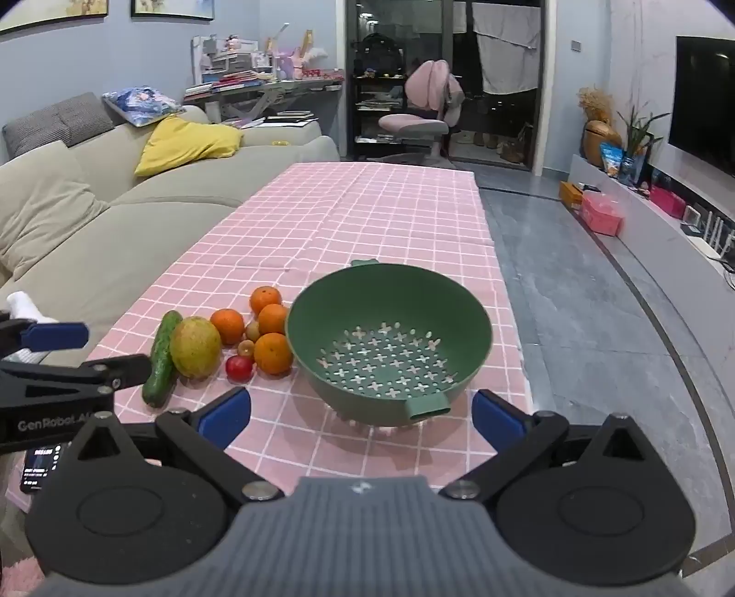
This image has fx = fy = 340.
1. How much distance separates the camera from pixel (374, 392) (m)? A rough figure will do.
The camera is separated from pixel (374, 392) by 0.34 meters.
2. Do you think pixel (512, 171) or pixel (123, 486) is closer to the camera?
Out of pixel (512, 171) and pixel (123, 486), closest to the camera is pixel (123, 486).
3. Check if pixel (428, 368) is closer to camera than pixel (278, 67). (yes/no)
Yes
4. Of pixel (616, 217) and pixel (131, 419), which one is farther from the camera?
Comparing pixel (616, 217) and pixel (131, 419), the more distant object is pixel (616, 217).
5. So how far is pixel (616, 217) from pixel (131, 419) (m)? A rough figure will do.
In the real scene, pixel (616, 217) and pixel (131, 419) are separated by 2.23 meters, point to point.
